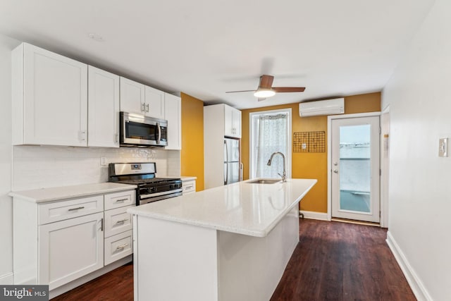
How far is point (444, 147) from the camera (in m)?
1.521
